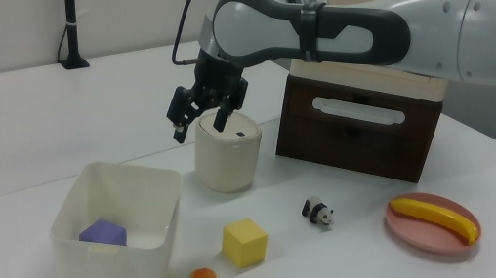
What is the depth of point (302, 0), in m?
0.774
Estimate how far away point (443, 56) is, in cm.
64.7
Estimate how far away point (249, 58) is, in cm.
74.7
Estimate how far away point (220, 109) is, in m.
1.036
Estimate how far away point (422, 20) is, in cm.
64.2
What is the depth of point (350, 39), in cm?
66.7
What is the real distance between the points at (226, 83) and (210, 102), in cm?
4.9
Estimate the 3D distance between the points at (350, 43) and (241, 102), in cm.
38.2
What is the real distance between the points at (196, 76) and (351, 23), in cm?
33.2
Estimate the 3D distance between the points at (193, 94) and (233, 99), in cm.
12.0
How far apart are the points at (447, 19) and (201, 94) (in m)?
0.416
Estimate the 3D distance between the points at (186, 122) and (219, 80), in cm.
9.1
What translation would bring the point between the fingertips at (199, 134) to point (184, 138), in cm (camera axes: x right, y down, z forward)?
-2.3, 1.0, -4.2
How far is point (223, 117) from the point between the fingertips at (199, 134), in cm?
5.1
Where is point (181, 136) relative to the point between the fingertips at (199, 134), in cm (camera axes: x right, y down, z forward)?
-2.8, 0.7, -4.4
